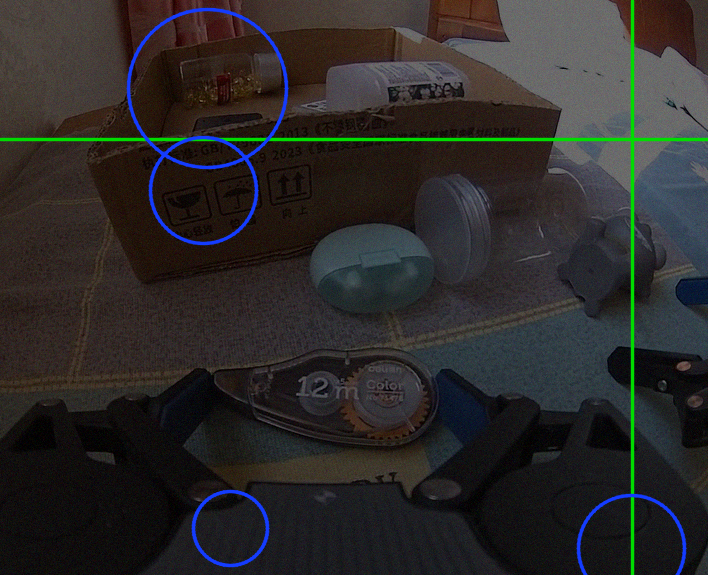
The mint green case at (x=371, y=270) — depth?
17.4 cm

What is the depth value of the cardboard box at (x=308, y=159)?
16.7 cm

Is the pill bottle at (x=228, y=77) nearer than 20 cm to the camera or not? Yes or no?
no

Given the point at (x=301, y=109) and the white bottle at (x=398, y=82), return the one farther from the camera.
the point at (x=301, y=109)

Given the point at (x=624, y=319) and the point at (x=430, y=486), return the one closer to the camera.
the point at (x=430, y=486)

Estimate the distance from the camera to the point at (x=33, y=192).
23.4 cm

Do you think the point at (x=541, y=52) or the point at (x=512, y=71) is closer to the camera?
the point at (x=512, y=71)

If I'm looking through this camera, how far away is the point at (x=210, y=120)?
25.5 cm

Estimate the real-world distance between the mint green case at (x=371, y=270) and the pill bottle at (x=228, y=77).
24.5 cm

